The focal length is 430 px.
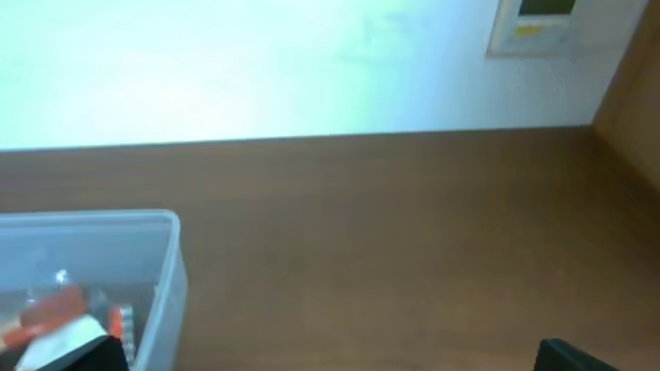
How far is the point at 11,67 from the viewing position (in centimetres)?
59.4

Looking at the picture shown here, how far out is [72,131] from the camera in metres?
0.664

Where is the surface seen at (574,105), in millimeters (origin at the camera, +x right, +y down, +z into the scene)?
(416, -136, 729)

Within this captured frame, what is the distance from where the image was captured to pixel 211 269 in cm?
48.8

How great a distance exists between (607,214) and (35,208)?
0.774 metres

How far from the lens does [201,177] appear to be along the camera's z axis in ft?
2.043

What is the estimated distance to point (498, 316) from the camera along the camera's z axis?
0.445m

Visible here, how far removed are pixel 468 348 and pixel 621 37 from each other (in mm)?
550

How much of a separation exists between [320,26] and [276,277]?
35.5cm

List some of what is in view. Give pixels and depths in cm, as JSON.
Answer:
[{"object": "white wall panel", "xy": [506, 34], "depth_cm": 63.2}]

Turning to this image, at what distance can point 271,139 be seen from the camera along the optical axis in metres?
0.705

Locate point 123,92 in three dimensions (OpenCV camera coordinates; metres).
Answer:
(-0.309, -0.139, 0.634)

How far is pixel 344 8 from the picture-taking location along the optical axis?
594 millimetres

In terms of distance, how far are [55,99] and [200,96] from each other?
0.214 m

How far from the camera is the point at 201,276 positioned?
48.1cm

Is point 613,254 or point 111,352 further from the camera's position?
point 613,254

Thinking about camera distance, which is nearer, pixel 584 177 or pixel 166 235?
pixel 166 235

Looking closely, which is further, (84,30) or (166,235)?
(84,30)
